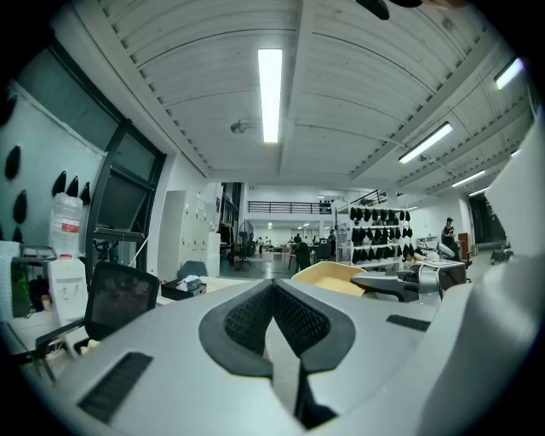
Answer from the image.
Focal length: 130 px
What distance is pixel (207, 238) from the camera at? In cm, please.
296.7 cm.

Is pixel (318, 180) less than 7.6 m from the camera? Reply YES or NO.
YES.

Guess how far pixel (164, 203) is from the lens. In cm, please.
208.2 cm.

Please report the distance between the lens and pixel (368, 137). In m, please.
2.207 m.

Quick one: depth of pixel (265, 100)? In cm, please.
133.6 cm.

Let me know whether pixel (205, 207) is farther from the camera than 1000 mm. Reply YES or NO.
YES.

